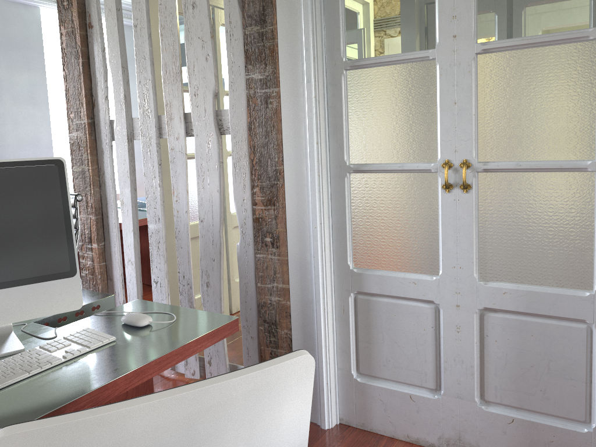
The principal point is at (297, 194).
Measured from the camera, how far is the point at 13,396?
41.9 inches

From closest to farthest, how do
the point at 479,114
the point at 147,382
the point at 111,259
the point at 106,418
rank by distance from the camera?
the point at 106,418 < the point at 147,382 < the point at 479,114 < the point at 111,259

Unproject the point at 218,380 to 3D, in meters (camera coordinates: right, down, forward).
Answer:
(-0.11, 0.25, 0.70)

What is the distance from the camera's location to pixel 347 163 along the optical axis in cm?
210

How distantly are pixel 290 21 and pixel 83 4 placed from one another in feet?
4.54

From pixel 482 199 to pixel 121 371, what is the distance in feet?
4.31

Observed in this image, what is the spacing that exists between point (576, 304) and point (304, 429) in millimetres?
1275

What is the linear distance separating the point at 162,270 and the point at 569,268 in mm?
1921

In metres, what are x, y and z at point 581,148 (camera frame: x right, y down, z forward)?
(0.91, -0.15, 1.66)

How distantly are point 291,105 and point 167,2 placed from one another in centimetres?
90

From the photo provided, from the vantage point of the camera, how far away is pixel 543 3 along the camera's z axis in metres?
1.67

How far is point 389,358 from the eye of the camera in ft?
6.90

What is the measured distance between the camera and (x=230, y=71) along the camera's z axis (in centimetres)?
235

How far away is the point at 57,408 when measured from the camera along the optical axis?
1.01 meters

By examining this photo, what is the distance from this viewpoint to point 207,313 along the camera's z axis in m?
1.53

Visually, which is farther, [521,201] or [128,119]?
[128,119]

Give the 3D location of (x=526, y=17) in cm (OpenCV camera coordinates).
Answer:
(76, -59, 170)

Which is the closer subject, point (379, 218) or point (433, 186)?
point (433, 186)

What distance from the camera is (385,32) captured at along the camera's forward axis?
6.44 ft

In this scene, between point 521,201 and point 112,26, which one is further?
point 112,26

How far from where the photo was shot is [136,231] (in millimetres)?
2813

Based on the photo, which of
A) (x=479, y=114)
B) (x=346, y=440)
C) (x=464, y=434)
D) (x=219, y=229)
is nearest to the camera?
(x=479, y=114)

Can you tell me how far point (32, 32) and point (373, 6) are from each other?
4.75 metres
